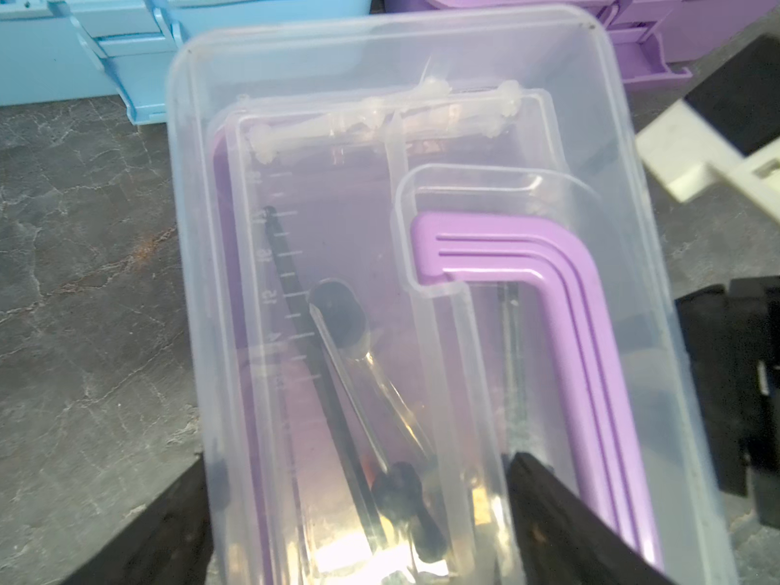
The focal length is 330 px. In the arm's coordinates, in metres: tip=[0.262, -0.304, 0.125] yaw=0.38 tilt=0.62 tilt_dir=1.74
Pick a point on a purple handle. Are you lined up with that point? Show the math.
Purple handle: pixel (543, 264)
Where the gripper would land if lowered straight down: (330, 401)
Error right in the picture ≈ 0.055 m
Error up in the picture ≈ 0.057 m
Picture right, in the arm's axes = (cos(yaw), sin(yaw)) = (cos(0.38), sin(0.38)) = (0.929, 0.371)
Picture up, in the arm's axes = (-sin(yaw), cos(yaw)) = (-0.371, 0.929)
Move = error right · picture right + error up · picture up = 0.055 · (0.929, 0.371) + 0.057 · (-0.371, 0.929) = (0.030, 0.073) m
Goal = tip + move = (0.262, -0.304) + (0.030, 0.073) = (0.292, -0.231) m
Distance to move = √(0.030² + 0.073²) = 0.079 m
Lined up (within 0.02 m)? 0.079 ≥ 0.02, so no
